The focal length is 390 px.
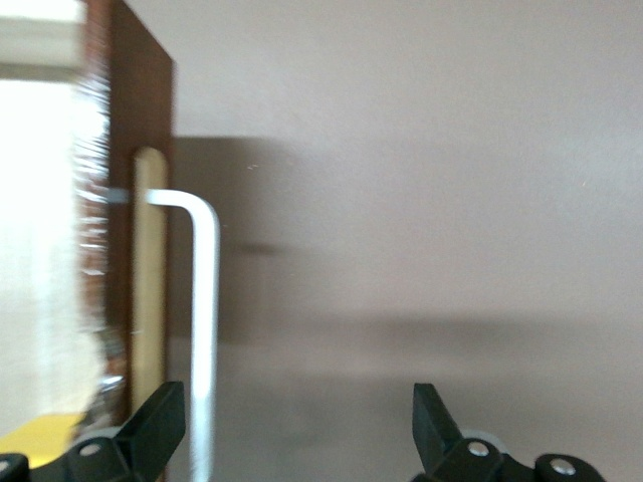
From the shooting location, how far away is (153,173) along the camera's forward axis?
189mm

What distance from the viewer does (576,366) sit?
0.333 meters

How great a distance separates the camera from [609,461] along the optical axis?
0.335m

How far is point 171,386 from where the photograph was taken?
0.470 ft

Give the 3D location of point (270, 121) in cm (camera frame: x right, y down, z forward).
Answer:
(-4.6, -10.7, 33.5)

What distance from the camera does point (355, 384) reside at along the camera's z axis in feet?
1.120

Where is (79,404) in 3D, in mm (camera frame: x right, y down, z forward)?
(-149, 97, 235)

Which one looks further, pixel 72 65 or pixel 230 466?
pixel 230 466

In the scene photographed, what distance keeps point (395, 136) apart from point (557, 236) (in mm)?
162

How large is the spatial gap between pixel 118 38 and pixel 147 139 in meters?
0.044

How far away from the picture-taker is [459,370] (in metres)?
0.337

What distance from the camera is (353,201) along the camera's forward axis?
33.5cm

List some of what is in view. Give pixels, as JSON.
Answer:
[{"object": "handle bar", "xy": [203, 301]}]

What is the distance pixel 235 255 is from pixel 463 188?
8.05 inches

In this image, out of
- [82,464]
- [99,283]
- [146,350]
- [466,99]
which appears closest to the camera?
[82,464]

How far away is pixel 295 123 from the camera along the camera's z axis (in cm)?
33.4

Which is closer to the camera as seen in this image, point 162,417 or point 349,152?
point 162,417

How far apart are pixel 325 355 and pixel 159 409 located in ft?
0.732
